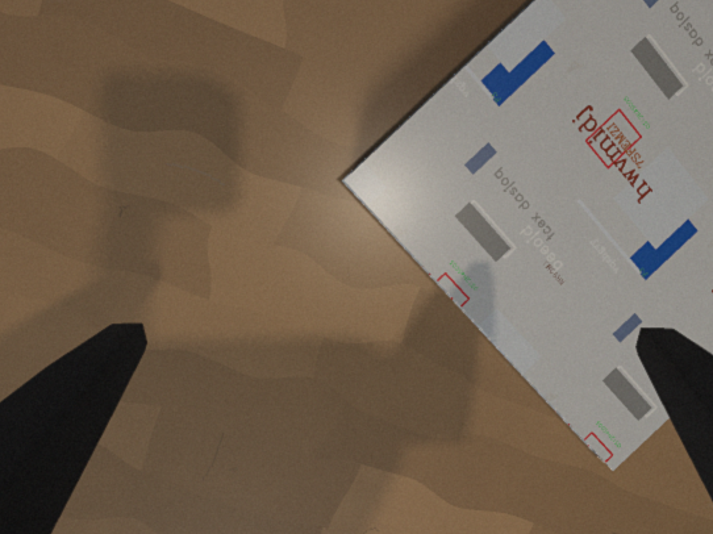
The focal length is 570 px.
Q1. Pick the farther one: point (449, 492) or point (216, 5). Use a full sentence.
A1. Between point (449, 492) and point (216, 5), the object deeper in the scene is point (449, 492).

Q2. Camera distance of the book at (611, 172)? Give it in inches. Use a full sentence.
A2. The book at (611, 172) lies at roughly 8.4 inches from the camera.

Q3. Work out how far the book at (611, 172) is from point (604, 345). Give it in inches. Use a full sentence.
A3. Measured point to point, the book at (611, 172) and point (604, 345) are 2.6 inches apart.

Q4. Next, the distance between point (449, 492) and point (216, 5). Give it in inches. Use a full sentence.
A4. The real-world distance between point (449, 492) and point (216, 5) is approximately 8.4 inches.

